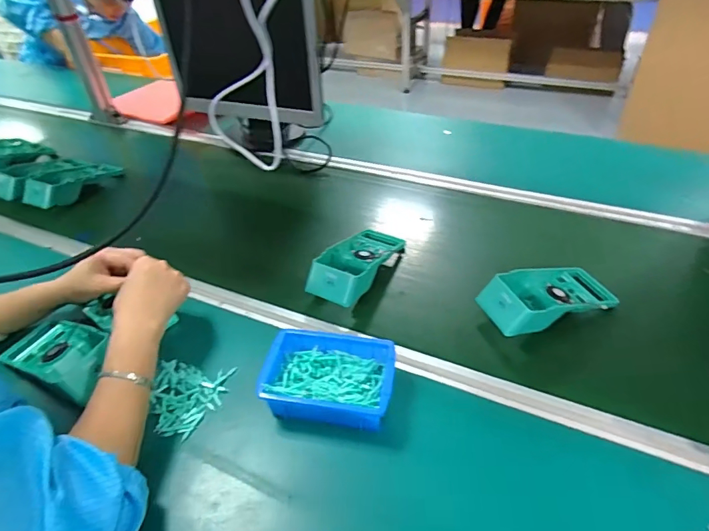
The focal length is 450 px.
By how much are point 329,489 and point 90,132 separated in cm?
115.7

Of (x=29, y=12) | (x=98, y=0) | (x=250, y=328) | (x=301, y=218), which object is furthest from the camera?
(x=98, y=0)

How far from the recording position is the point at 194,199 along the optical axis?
911mm

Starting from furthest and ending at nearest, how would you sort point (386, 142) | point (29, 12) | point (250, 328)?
point (29, 12), point (386, 142), point (250, 328)

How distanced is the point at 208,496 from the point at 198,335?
216 millimetres

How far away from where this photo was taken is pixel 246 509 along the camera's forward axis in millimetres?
448

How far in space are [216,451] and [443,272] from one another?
16.44 inches

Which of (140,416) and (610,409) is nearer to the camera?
(140,416)

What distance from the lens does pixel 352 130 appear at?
1.147 metres

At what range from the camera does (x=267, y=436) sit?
0.504 metres

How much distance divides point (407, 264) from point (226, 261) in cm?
30.2

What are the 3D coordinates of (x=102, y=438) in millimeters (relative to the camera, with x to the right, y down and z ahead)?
(-244, 168, 434)

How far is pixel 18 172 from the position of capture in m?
0.858

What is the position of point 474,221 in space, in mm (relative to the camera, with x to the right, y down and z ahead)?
(211, -77, 788)

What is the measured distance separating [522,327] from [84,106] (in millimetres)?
1293

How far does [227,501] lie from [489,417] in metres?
0.300

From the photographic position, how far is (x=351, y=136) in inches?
45.05

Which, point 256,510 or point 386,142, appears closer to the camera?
point 256,510

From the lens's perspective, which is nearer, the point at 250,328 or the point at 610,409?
the point at 610,409

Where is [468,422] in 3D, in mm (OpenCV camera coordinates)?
(132, 181, 517)

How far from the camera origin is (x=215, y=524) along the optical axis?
0.448 meters

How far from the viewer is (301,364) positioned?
0.539 m

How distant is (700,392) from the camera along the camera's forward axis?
0.514 meters
